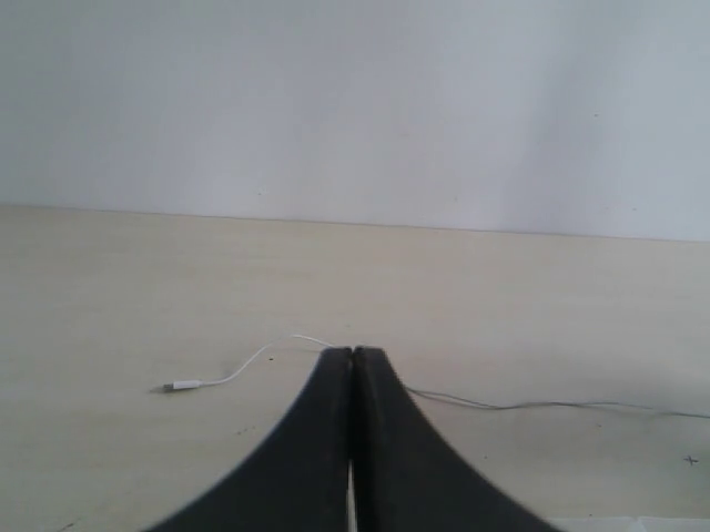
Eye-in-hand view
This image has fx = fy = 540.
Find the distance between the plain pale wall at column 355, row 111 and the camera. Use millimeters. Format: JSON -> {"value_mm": 660}
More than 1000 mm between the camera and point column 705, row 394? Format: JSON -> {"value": false}
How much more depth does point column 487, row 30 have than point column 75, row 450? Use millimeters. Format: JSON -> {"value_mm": 267}
